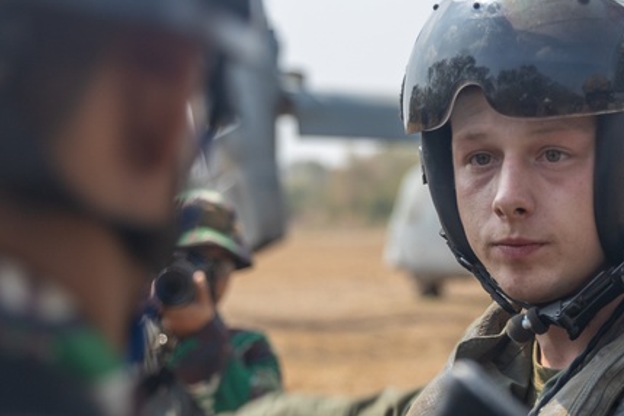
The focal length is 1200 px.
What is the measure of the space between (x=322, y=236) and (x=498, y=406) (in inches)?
2089

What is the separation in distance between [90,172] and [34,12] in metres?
0.13

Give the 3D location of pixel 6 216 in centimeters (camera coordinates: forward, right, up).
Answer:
(93, -23, -1)

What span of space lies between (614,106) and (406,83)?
50 cm

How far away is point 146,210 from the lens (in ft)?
3.22

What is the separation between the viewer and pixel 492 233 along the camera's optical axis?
260 centimetres

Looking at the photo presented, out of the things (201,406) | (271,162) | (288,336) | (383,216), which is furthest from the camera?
(383,216)

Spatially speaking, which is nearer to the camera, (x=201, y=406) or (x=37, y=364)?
(x=37, y=364)

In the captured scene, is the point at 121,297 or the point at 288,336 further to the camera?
the point at 288,336

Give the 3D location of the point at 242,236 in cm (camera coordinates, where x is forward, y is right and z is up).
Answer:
(521, -30, -12)

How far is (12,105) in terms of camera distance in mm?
921

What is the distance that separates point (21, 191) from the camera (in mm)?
918

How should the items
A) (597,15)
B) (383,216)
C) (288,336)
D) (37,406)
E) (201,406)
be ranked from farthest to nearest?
(383,216) → (288,336) → (201,406) → (597,15) → (37,406)

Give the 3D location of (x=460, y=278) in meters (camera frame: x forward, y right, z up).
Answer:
(21.21, 2.62, -1.25)

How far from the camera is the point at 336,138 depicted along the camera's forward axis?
60.9 ft

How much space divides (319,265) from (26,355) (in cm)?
3227

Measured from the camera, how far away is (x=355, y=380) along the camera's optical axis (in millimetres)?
12854

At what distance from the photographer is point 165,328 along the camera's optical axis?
4498mm

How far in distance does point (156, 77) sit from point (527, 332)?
5.85 feet

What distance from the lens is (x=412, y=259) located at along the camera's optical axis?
62.2 ft

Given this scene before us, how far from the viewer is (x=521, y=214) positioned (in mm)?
2571

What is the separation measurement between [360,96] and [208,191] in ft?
45.3

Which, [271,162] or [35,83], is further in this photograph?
[271,162]
